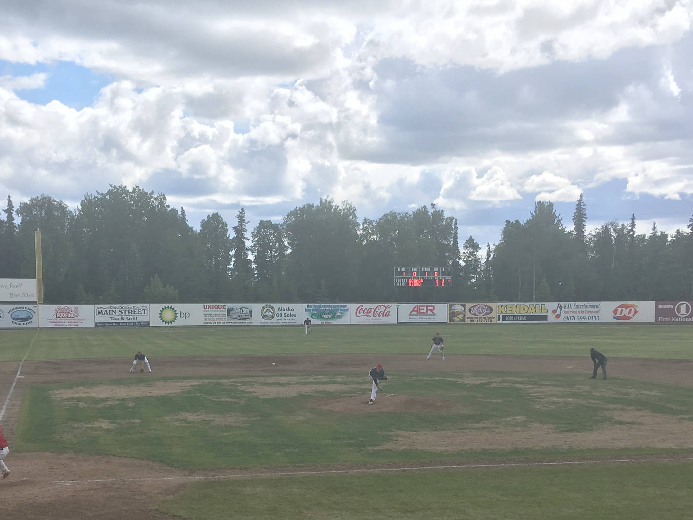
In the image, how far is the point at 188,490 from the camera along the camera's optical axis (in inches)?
565

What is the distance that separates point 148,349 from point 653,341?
40.4 metres

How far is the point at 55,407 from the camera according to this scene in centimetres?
2480

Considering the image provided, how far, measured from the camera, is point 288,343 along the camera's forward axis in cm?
5424

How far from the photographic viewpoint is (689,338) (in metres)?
58.3

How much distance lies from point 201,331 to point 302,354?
2833 cm

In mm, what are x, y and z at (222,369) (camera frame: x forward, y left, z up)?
(37091, 6991, -6155)

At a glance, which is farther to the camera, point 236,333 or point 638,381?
point 236,333

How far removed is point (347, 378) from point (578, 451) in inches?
636

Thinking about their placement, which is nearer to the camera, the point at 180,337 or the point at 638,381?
the point at 638,381

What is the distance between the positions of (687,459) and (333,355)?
2896cm

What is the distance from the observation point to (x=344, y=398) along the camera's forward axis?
26.4m

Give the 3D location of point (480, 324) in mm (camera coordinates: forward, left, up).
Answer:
(80475, -16058, -7788)

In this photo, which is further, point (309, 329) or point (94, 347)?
point (309, 329)

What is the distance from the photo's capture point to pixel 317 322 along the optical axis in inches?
3129

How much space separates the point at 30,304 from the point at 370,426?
6662 centimetres

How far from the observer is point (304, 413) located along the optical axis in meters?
23.4

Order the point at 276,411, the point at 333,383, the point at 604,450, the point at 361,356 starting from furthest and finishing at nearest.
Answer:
the point at 361,356 > the point at 333,383 > the point at 276,411 > the point at 604,450

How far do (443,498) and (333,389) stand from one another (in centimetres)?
1554

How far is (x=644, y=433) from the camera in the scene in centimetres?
2038

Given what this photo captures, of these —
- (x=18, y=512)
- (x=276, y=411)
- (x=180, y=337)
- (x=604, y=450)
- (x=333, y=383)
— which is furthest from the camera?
(x=180, y=337)

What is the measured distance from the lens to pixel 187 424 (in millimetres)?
21426

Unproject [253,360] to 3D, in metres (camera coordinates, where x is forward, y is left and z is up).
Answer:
(41.60, 5.84, -6.34)
